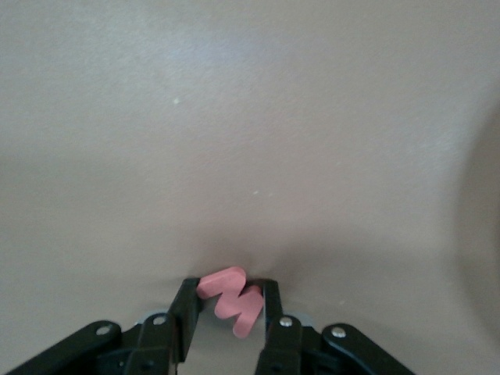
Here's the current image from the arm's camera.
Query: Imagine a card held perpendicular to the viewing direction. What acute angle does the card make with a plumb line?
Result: Approximately 86 deg.
